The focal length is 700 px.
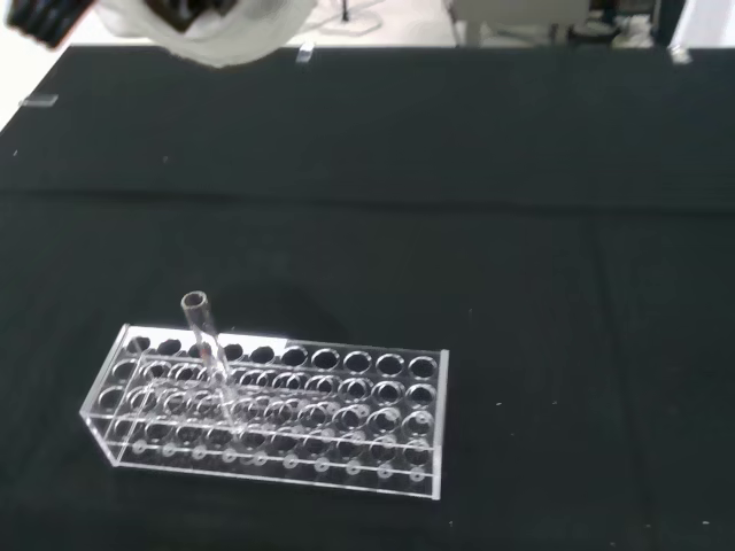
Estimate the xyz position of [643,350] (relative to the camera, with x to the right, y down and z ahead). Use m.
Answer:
(0.229, 0.062, 0.595)

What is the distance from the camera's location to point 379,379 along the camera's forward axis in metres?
0.551

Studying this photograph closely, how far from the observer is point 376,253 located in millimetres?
691

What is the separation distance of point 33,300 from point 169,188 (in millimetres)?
188

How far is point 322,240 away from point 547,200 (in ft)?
0.786

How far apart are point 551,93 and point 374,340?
448 millimetres

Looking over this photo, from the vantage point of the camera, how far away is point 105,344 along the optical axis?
62.3 centimetres

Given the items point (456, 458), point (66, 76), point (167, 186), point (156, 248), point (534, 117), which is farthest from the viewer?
point (66, 76)

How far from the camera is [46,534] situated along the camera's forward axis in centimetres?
50.1

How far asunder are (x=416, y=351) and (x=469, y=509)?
4.66 inches

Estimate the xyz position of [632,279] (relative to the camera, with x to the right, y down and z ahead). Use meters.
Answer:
(0.241, 0.002, 0.652)

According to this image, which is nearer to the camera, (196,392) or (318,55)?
(196,392)

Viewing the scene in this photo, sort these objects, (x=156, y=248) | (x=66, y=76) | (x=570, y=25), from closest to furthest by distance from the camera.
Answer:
(x=156, y=248) → (x=66, y=76) → (x=570, y=25)

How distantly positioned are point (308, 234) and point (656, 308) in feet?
1.103

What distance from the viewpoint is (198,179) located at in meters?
0.784

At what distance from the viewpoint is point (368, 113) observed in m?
0.865

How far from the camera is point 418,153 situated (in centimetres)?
80.3

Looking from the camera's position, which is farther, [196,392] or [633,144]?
[633,144]

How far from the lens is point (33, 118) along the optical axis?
883mm

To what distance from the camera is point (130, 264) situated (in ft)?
2.273

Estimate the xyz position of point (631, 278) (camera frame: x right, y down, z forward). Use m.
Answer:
(0.241, 0.001, 0.653)

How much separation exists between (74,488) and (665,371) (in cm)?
47.2

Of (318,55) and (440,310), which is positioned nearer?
(440,310)
